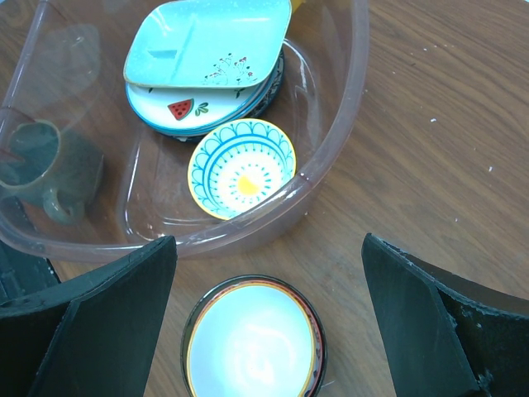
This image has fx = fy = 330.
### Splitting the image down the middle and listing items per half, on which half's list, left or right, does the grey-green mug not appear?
right

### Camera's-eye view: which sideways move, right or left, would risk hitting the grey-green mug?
left

